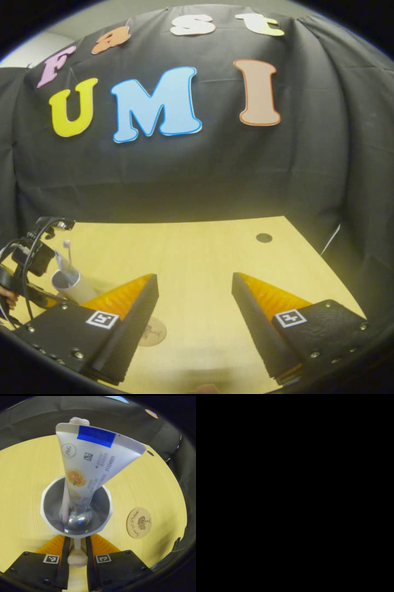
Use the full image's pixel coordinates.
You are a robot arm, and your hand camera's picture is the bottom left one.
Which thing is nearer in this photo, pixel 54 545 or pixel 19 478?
pixel 54 545

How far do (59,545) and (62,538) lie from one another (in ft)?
0.059

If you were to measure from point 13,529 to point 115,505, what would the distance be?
0.262 meters

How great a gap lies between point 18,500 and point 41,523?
0.092 m

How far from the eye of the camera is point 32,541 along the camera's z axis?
123 mm

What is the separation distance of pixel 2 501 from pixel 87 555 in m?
0.261

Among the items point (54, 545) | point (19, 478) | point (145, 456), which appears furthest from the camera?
point (145, 456)

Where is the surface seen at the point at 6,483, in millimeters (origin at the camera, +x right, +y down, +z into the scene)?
(-265, -42, 149)

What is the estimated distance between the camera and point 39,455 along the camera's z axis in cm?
21.3

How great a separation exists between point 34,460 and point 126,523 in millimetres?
339

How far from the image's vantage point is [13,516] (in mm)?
128

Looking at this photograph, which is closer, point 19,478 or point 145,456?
point 19,478

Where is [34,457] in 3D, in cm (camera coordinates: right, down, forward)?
(-19.7, -14.3, 20.7)

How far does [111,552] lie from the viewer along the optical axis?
7.9 centimetres

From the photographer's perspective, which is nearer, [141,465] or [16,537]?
[16,537]

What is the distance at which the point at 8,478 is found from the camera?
156mm

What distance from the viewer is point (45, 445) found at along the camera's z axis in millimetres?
240

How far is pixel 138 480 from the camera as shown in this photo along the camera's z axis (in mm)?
269

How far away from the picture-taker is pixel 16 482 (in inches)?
6.31

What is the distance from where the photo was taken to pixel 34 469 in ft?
0.623

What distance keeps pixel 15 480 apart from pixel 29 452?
0.144 metres

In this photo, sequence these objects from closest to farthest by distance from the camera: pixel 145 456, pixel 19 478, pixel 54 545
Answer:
pixel 54 545, pixel 19 478, pixel 145 456

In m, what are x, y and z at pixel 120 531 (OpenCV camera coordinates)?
(0.058, 0.100, 0.187)
